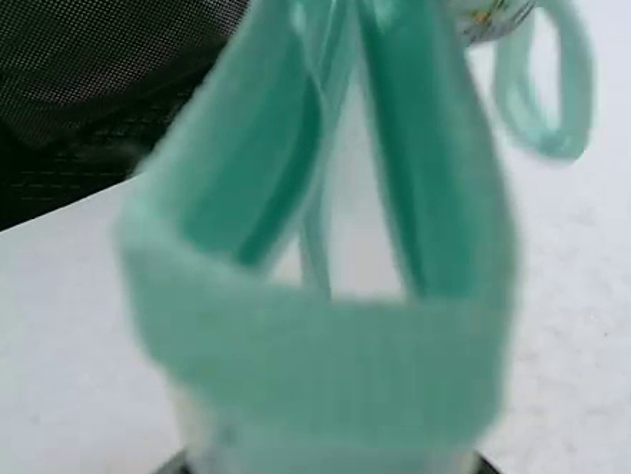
Question: Tell me if the spot at pixel [36, 287] is beyond 870 millimeters from the camera.
[A] Yes
[B] No
Answer: B

Question: Between the teal loop strap seen at [550, 57] and the spot at pixel [587, 370], what's closest to the camera?
[A] the spot at pixel [587, 370]
[B] the teal loop strap seen at [550, 57]
Answer: A

Question: Guess how far the spot at pixel [99, 79] is from the lens.
[A] 906 millimeters
[B] 590 millimeters
Answer: A

Question: From where the camera stands, is the spot at pixel [610, 155] or the spot at pixel [36, 7] closer?
[A] the spot at pixel [610, 155]
[B] the spot at pixel [36, 7]
Answer: A

